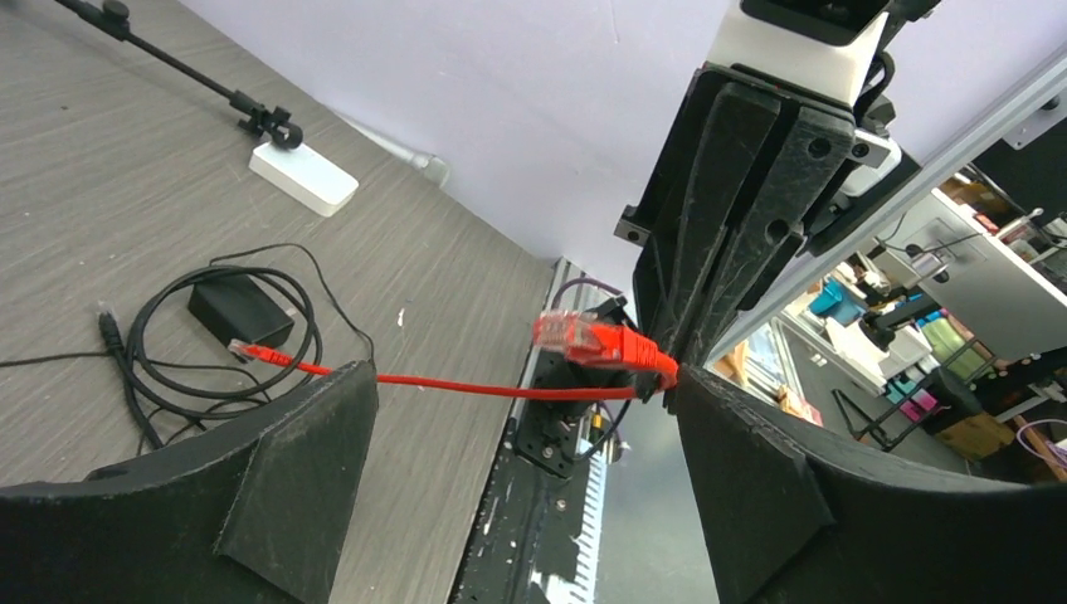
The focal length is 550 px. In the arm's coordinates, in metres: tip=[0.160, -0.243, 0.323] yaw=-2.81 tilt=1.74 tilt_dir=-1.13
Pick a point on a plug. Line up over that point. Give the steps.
Plug: pixel (573, 334)
Spot straight below the gripper: below the picture
Offset right in the picture ≈ -0.003 m
Offset up in the picture ≈ -0.012 m (as if seen from straight overhead; perspective puts the point's pixel above the landing spot)
Picture right, in the arm's axes = (cos(yaw), sin(yaw)) = (cos(-2.81), sin(-2.81)) = (-0.946, -0.326)
Picture up, in the arm's axes = (-sin(yaw), cos(yaw)) = (0.326, -0.946)
Move = offset right · picture right + offset up · picture up = -0.003 · (-0.946, -0.326) + (-0.012) · (0.326, -0.946) = (-0.001, 0.012) m
Target = tip + move = (0.160, -0.243) + (-0.001, 0.012) = (0.159, -0.231) m
Length of the move = √((-0.001)² + 0.012²) = 0.012 m
Lined up before moving (within 0.02 m)? 0.012 < 0.02, so yes
